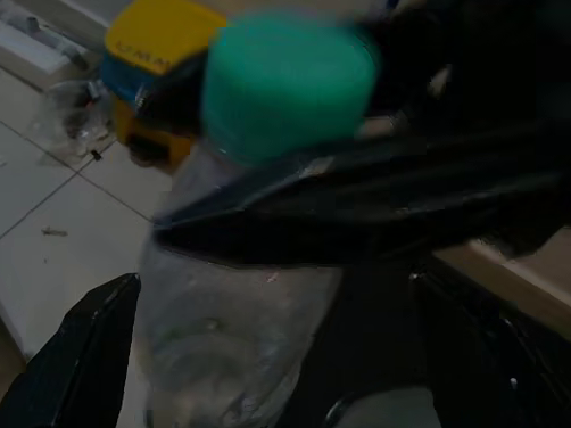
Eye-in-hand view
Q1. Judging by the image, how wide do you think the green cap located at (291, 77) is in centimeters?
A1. 2.9

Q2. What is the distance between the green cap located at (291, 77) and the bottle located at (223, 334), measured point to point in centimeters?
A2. 7.6

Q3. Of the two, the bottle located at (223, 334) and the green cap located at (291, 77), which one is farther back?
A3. bottle

